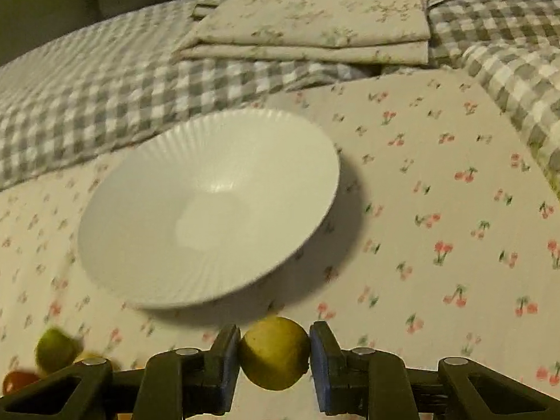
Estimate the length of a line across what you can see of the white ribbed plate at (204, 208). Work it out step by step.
Real size ≈ 20.7 cm
Opposite edges: (86, 271), (332, 142)
Size in the image = √((332 − 86)² + (271 − 142)²) = 278 px
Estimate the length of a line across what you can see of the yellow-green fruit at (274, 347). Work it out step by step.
Real size ≈ 2.3 cm
Opposite edges: (274, 316), (274, 390)
Size in the image = 390 − 316 = 74 px
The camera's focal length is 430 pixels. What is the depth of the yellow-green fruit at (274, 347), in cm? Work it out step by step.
Depth = focal length × real size ÷ size in the image = 430 × 2.3 ÷ 74 = 13.4 cm
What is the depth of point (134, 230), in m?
0.339
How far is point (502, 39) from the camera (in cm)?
40.4
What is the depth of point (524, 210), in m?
0.251
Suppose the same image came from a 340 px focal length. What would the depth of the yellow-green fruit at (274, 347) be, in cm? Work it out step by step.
Depth = focal length × real size ÷ size in the image = 340 × 2.3 ÷ 74 = 10.6 cm
